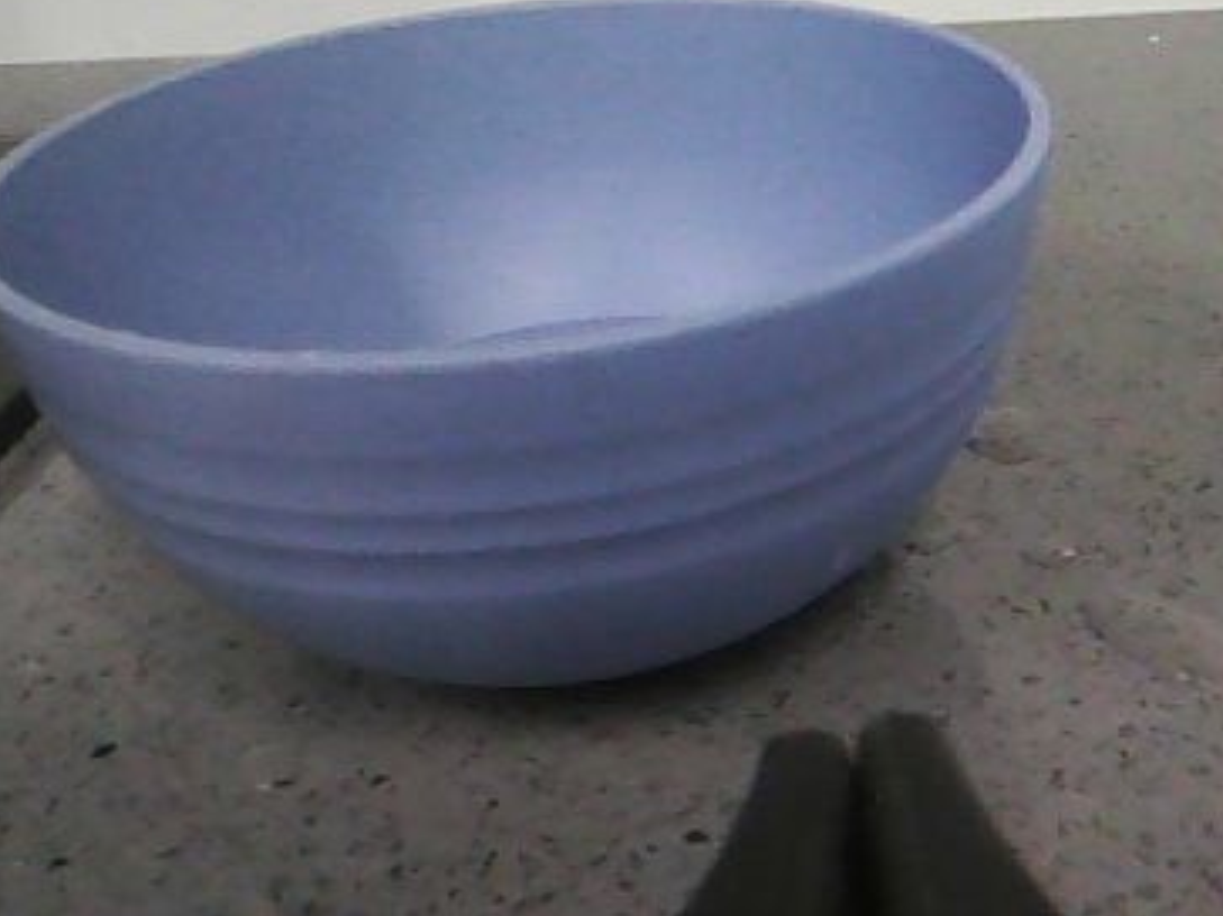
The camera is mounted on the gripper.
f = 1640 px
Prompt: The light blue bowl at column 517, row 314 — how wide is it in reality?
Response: around 4.7 inches

